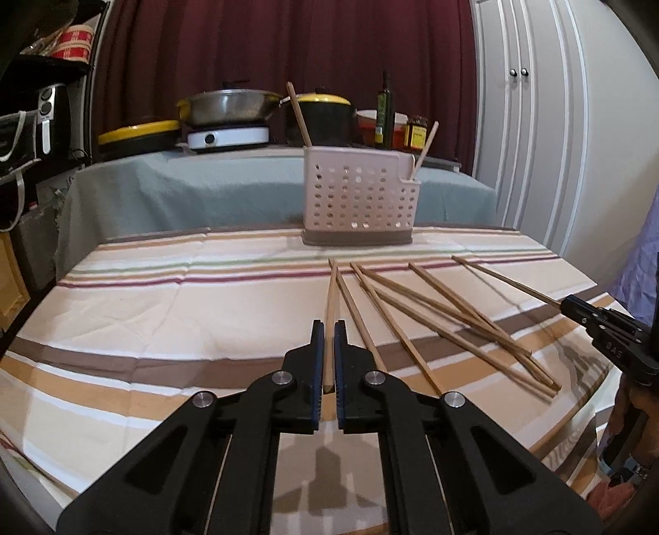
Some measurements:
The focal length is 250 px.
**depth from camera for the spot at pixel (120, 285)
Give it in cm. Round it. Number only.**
26

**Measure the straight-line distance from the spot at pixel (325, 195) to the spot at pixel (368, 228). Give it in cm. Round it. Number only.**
8

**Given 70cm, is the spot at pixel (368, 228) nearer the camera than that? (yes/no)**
Yes

